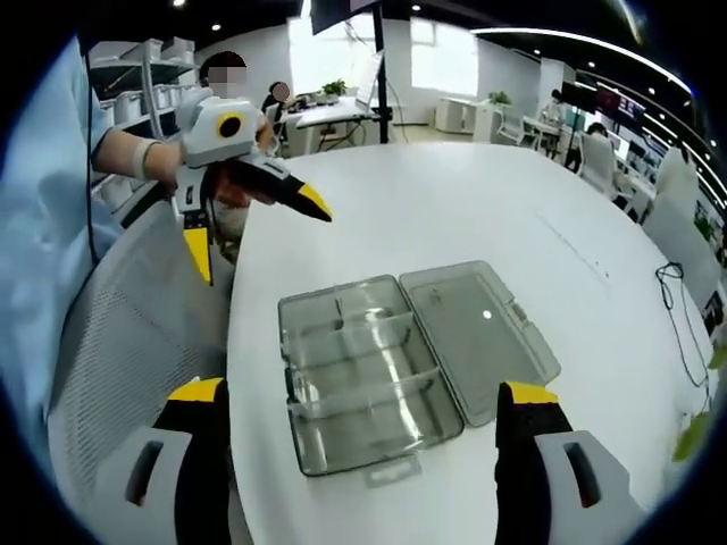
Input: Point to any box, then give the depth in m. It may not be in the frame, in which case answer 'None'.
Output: (331,308), 0.240 meters
